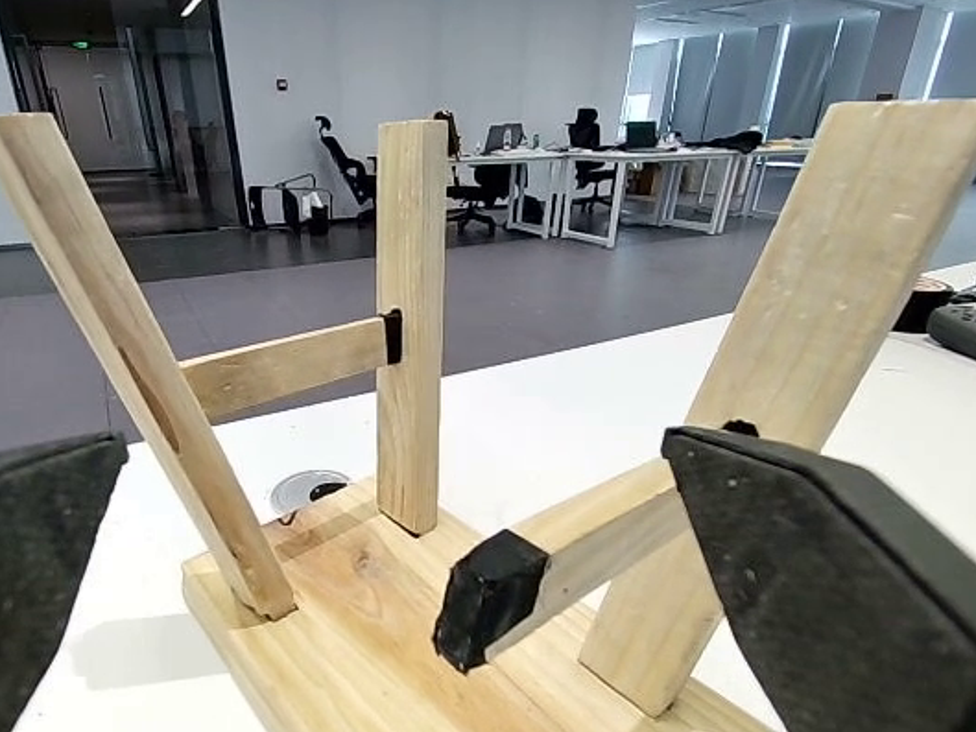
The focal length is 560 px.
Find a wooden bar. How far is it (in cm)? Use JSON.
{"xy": [24, 148], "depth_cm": 16.8}
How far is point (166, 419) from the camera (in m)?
0.213
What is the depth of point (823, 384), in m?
0.165
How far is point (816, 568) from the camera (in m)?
0.063
